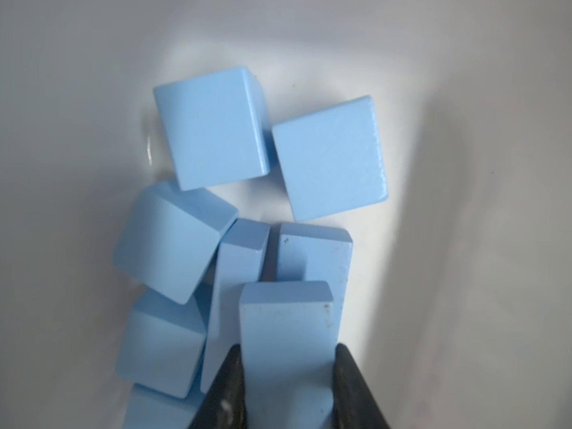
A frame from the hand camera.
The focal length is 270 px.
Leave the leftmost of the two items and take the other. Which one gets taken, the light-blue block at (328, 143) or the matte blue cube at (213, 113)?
the light-blue block
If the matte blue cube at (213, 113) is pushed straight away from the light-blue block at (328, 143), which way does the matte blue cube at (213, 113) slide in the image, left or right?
left
